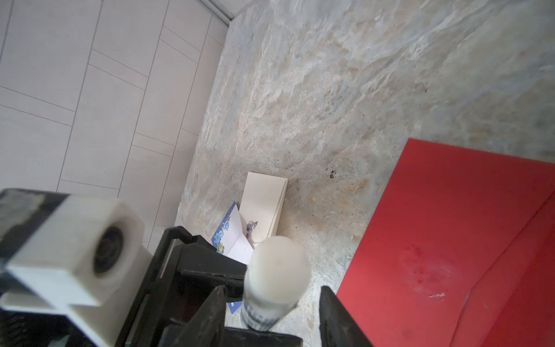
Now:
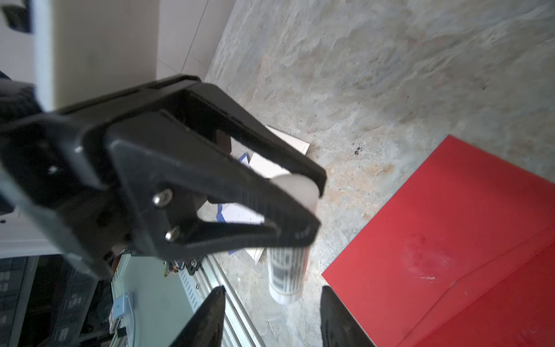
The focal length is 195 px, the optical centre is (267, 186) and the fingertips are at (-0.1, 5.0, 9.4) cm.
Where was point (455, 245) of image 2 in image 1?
[453, 250]
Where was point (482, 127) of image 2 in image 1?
[436, 123]
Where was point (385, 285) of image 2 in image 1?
[394, 315]
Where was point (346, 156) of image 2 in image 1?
[323, 182]
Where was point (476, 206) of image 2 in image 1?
[460, 202]
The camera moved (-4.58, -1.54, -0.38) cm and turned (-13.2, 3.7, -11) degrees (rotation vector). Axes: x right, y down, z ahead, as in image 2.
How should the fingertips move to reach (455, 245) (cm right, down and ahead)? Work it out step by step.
Same point in image 1: (453, 250)
Lens distortion: small
Corrected for the turn = (453, 250) rotated by (13.2, -3.7, 11) degrees = (411, 230)
Parallax in x = 411 - 455 = -44 px
Pixels from centre = 411 - 267 = 144 px
Depth = (focal length * move right - pixels from centre * move ahead) / parallax = (195 * (-4.58) - 144 * (-0.38)) / (-44) = (-893.1 - (-54.72)) / (-44) = -838.38 / (-44) = 19.1 cm
Right of the camera ~ 18.5 cm
Down from the camera ~ 5.4 cm
From the fingertips = (right, down, depth) - fingertips = (18.5, 5.4, 19.1) - (-0.1, 5.0, 9.4) = (18.6, 0.4, 9.7) cm
Between the fingers? no
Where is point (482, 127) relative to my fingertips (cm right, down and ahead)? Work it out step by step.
Same point in image 1: (436, 123)
Lens distortion: small
Corrected for the turn = (436, 123) rotated by (13.2, -3.7, 11) degrees = (441, 109)
Parallax in x = 441 - 482 = -41 px
Pixels from centre = 441 - 267 = 174 px
Depth = (focal length * move right - pixels from centre * move ahead) / parallax = (195 * (-4.58) - 174 * (-0.38)) / (-41) = (-893.1 - (-66.12)) / (-41) = -826.98 / (-41) = 20.2 cm
Right of the camera ~ 22.2 cm
Down from the camera ~ -5.9 cm
From the fingertips = (right, down, depth) - fingertips = (22.2, -5.9, 20.2) - (-0.1, 5.0, 9.4) = (22.3, -10.9, 10.8) cm
Between the fingers? no
